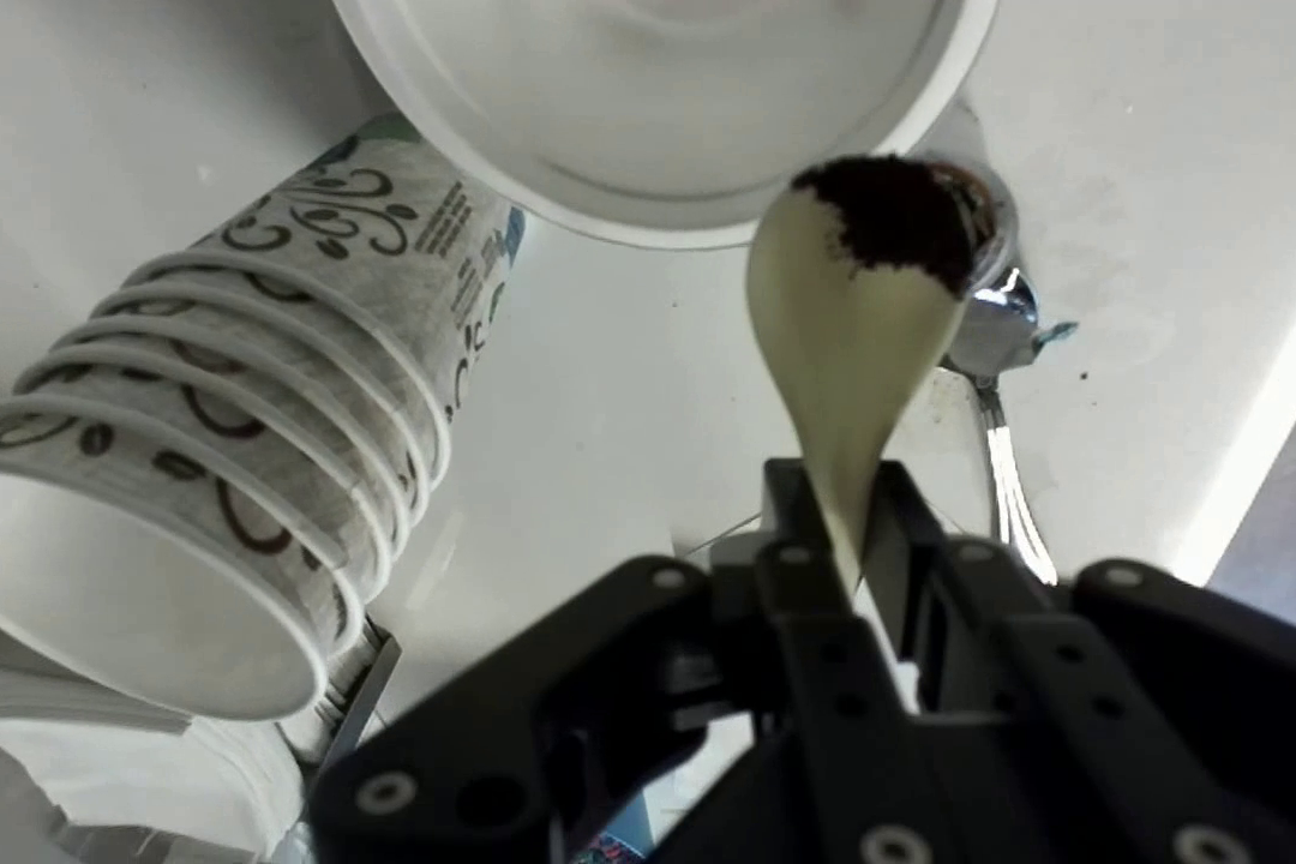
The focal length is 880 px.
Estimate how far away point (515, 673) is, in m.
0.100
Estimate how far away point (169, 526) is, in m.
0.155
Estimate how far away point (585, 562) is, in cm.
44.9
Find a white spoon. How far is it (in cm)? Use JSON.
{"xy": [864, 244], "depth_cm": 14.9}
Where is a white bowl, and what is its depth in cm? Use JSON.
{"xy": [635, 112], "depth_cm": 24.6}
